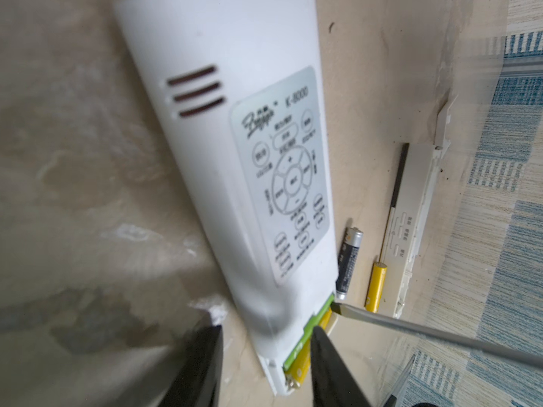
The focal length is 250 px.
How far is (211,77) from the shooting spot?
2.07 inches

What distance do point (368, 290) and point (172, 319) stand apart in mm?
195

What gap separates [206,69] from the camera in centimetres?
5.1

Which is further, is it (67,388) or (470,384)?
(470,384)

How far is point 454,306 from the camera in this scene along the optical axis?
666 millimetres

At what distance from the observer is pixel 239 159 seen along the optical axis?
6.2 centimetres

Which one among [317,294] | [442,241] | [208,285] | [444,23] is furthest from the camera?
[442,241]

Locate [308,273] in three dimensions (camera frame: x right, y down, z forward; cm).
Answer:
(1.4, 2.6, 10.3)

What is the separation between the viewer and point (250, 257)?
7.7 cm

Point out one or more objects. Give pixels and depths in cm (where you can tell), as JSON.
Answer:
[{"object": "tabletop", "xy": [32, 173], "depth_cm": 4.8}, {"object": "screwdriver", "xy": [466, 341]}]

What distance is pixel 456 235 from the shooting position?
26.73 inches

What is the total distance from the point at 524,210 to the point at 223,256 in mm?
800

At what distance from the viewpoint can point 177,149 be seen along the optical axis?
5.9cm

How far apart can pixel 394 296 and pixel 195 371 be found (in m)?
0.204

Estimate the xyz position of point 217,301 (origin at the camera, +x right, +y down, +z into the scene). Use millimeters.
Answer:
(-20, 34, 95)

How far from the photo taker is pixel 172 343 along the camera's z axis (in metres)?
0.084

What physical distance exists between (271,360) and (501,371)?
774mm

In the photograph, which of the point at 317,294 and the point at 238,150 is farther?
the point at 317,294
